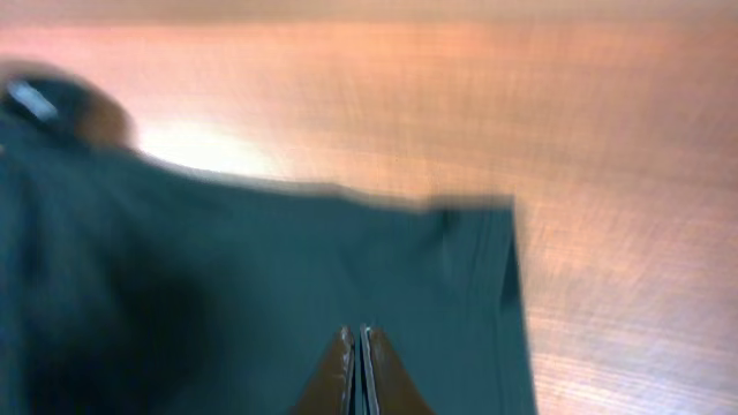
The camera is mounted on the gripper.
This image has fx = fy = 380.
required lateral move for the dark fabric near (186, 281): Left.
fingers to the dark fabric forward along the approach axis: 16.8 centimeters.
